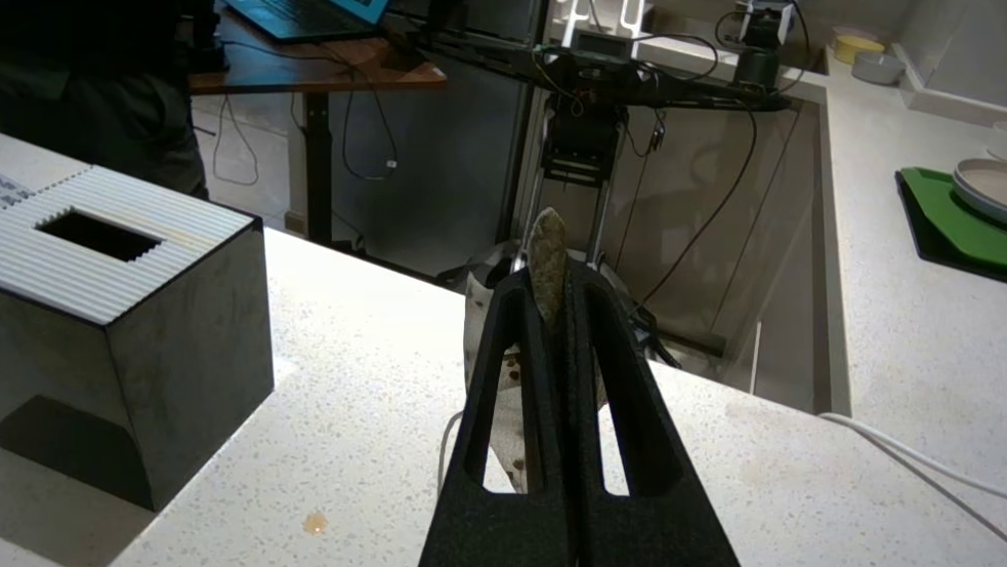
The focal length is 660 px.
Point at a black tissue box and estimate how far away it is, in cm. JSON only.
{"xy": [96, 338], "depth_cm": 33.8}
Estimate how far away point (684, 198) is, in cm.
155.3
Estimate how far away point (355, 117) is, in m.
1.710
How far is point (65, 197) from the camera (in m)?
0.417
